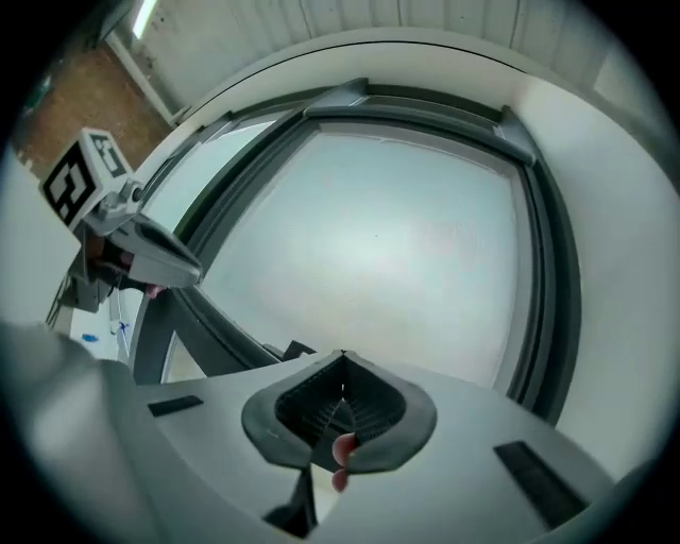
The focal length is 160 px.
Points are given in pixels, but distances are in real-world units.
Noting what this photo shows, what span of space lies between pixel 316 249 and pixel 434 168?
43.1 centimetres

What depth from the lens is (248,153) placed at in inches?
15.75

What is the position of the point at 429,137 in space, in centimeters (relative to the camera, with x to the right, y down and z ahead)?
(28.6, -44.9, 40.0)

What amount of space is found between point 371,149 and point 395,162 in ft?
0.365

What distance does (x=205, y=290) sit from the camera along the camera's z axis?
1.240 ft

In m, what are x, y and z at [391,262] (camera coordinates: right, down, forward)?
(0.100, -0.020, 0.324)

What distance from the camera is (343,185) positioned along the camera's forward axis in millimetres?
423

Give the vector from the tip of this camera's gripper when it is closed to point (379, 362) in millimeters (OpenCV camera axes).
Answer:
(73, 110, 158)

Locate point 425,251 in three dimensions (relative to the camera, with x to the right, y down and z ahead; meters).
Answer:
(0.176, -0.046, 0.320)

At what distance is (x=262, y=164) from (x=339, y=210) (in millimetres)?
324

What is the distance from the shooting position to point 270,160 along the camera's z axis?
0.446 meters

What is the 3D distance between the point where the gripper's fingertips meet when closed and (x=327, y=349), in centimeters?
20.2

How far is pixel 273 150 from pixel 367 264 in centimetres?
50.3

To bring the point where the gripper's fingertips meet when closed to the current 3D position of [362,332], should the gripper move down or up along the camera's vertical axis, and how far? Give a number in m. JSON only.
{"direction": "down", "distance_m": 0.058}

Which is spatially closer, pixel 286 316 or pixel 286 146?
pixel 286 316

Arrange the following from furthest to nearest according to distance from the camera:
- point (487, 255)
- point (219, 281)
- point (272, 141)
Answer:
point (272, 141)
point (219, 281)
point (487, 255)

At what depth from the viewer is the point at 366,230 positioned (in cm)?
36.1

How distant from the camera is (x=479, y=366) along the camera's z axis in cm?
22.5

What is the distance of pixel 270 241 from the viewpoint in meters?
0.394

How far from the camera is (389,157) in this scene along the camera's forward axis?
0.440 m

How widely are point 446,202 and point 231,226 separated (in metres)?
0.618

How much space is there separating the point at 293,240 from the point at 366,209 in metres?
0.195

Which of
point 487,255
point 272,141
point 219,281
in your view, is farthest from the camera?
point 272,141

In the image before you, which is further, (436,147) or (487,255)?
(436,147)

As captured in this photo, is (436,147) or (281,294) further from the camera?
(436,147)

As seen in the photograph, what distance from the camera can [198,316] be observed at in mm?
276

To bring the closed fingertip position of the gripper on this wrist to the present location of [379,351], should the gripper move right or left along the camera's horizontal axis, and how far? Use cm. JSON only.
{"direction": "right", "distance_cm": 7.3}
